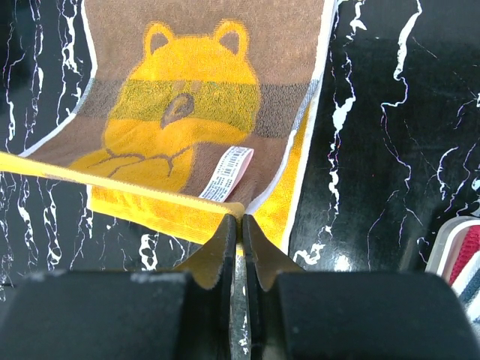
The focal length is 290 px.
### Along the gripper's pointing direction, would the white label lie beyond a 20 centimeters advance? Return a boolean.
false

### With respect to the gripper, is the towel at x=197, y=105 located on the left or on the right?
left

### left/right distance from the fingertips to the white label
left by 0.5 centimeters

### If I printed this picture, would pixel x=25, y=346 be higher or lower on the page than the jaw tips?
lower

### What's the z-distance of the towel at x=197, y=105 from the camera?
27.5 centimeters

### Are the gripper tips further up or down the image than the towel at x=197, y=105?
down

